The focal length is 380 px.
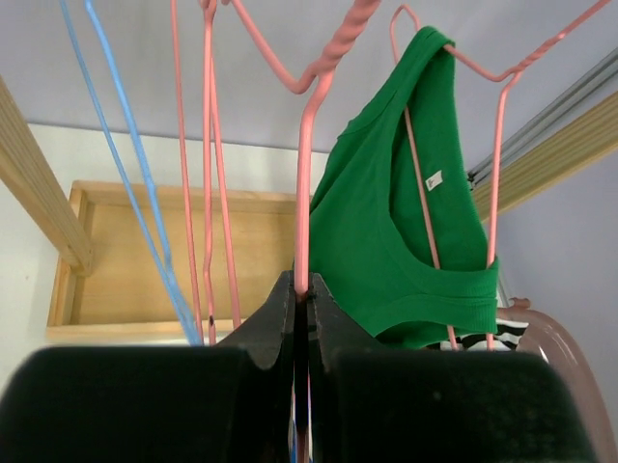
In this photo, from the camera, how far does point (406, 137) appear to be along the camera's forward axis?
1.270 ft

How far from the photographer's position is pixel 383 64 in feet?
2.024

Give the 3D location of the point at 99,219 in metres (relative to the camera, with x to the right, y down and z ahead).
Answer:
(-0.337, -0.025, 0.598)

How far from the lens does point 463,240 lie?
30.0cm

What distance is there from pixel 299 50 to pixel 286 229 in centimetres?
30.0

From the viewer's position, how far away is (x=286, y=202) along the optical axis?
675 mm

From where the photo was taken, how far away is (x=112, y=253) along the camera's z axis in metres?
0.582

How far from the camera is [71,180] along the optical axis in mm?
614

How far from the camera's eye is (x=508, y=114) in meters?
0.782

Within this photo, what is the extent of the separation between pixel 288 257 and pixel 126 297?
268mm

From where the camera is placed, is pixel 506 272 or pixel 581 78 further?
pixel 506 272

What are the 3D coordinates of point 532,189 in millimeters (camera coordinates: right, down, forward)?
(256, -52, 429)

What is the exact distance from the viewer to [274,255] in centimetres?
66.9

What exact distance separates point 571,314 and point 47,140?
1.012 metres

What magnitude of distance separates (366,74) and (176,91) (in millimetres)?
318

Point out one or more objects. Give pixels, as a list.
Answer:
- pink hanger (498,145)
- blue hanger (136,164)

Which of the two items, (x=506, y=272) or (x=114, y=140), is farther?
(x=506, y=272)
